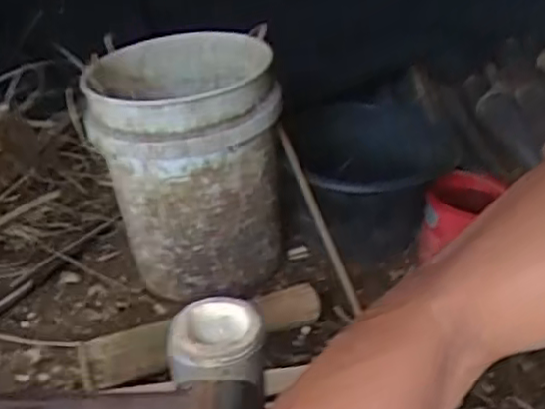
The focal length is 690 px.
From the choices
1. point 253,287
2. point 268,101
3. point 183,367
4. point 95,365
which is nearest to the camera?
point 183,367

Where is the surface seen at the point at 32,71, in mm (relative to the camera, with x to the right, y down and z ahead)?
(-444, -247, 1263)

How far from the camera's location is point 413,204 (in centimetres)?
121.4

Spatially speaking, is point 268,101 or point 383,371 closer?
point 383,371

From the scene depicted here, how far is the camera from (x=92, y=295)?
1.151 m

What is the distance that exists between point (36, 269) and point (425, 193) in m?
0.688

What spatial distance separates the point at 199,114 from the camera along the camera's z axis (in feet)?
3.080

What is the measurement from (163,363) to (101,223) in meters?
0.442

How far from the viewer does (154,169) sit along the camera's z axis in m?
0.984

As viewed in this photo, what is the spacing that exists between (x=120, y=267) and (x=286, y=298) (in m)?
0.364

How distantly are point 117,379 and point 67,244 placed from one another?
1.318 feet

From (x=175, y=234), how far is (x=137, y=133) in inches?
7.15

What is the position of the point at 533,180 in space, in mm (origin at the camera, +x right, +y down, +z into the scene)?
(128, -12, 344)

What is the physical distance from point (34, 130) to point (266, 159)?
54.9 cm

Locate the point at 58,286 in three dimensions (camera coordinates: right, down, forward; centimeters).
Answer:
(-36.7, 14.1, 117.0)

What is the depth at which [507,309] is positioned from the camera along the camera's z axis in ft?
1.104

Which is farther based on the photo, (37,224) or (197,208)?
(37,224)

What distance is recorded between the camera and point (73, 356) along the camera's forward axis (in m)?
1.018

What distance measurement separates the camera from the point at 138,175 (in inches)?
39.06

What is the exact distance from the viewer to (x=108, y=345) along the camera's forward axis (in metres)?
0.943

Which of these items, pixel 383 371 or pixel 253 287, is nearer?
pixel 383 371

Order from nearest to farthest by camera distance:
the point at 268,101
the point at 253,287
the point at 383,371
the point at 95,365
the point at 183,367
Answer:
the point at 383,371, the point at 183,367, the point at 95,365, the point at 268,101, the point at 253,287

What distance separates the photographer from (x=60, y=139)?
1.347 m
